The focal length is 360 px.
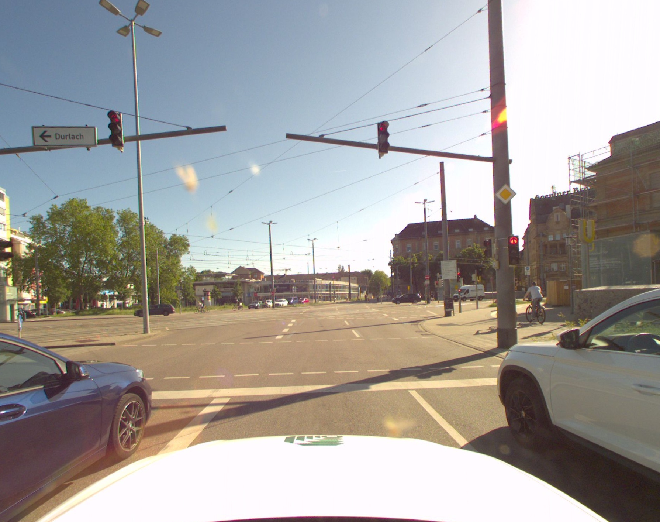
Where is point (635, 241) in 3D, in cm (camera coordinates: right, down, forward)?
(1664, -92, 2095)

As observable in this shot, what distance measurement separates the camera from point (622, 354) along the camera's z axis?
2.60m

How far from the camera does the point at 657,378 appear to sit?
2.29 metres

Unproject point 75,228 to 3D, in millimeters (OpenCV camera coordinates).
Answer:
(-39910, -4980, 54209)

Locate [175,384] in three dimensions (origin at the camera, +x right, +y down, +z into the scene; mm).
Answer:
(-2903, 2265, 6320)

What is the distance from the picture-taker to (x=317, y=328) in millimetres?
18547

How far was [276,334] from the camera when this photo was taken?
622 inches

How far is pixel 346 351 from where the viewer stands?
10.1m

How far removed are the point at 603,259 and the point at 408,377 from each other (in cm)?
2142

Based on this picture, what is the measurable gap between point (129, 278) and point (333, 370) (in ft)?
235

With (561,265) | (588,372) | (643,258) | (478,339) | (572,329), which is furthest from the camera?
(561,265)

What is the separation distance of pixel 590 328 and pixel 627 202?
33.3 metres

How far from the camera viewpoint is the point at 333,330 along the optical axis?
17185 mm

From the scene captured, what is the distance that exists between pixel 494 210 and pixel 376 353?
17.3ft

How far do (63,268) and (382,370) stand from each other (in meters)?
76.6

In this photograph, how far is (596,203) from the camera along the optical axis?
98.3 ft

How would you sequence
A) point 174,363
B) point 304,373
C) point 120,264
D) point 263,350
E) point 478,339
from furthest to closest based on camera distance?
point 120,264, point 478,339, point 263,350, point 174,363, point 304,373

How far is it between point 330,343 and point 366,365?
4366mm

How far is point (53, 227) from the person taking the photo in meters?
56.7

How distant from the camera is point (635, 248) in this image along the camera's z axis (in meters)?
20.9

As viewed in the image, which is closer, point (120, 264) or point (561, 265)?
point (120, 264)

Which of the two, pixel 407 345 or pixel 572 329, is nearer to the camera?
pixel 572 329

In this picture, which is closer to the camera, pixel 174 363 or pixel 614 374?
pixel 614 374
